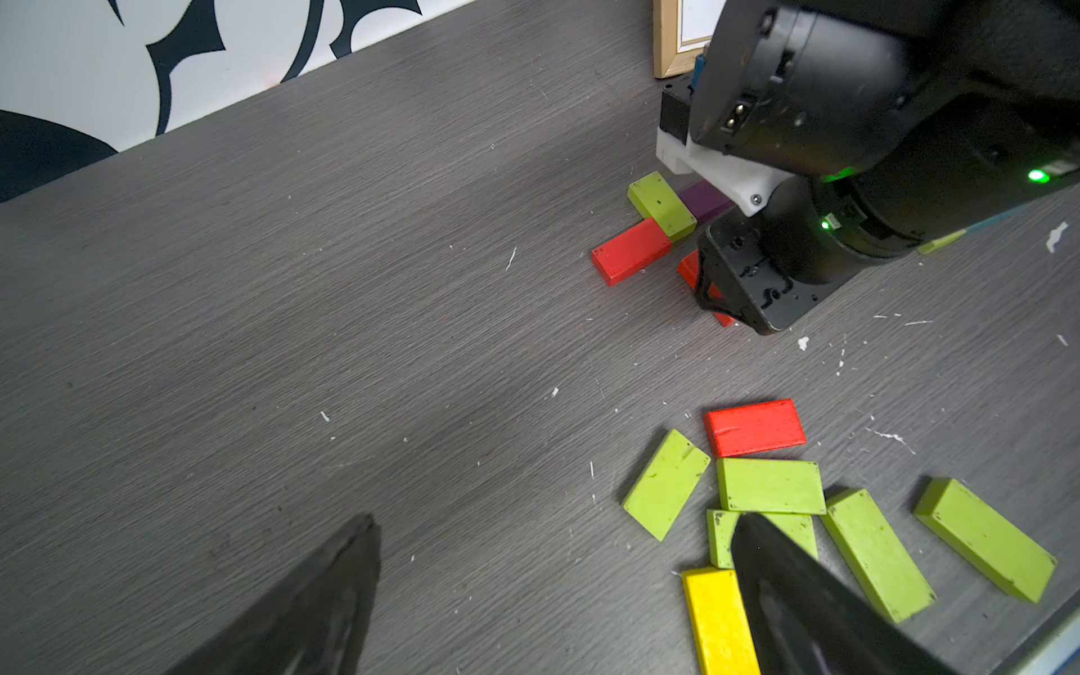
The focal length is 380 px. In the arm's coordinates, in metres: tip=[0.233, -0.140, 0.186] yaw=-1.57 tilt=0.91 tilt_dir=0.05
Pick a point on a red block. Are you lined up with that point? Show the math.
Red block: pixel (759, 427)
Where the gripper would land, going straight down: (567, 521)
Error right in the picture ≈ 0.129 m
Error up in the picture ≈ 0.053 m
Picture right, in the arm's axes = (cos(yaw), sin(yaw)) = (cos(-1.57), sin(-1.57)) = (0.001, -1.000)
Picture up, in the arm's axes = (-sin(yaw), cos(yaw)) = (1.000, 0.001)
Move = error right * picture right + error up * picture up = 0.129 * (0.001, -1.000) + 0.053 * (1.000, 0.001) = (0.053, -0.129) m
New position = tip + move = (0.233, -0.140) + (0.053, -0.129) = (0.286, -0.269) m
Distance to move = sqrt(0.053^2 + (-0.129)^2) = 0.139 m
Lined up (within 0.02 m)? 0.139 >= 0.02, so no
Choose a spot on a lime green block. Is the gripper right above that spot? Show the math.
Lime green block: pixel (894, 584)
Where the gripper would land, going straight down: (567, 521)
Error right in the picture ≈ 0.189 m
Error up in the picture ≈ -0.032 m
Picture right, in the arm's axes = (cos(yaw), sin(yaw)) = (cos(-1.57), sin(-1.57)) = (0.001, -1.000)
Picture up, in the arm's axes = (-sin(yaw), cos(yaw)) = (1.000, 0.001)
Move = error right * picture right + error up * picture up = 0.189 * (0.001, -1.000) + (-0.032) * (1.000, 0.001) = (-0.032, -0.189) m
New position = tip + move = (0.233, -0.140) + (-0.032, -0.189) = (0.201, -0.329) m
Distance to move = sqrt((-0.032)^2 + (-0.189)^2) = 0.192 m
Lined up (within 0.02 m)? 0.192 >= 0.02, so no
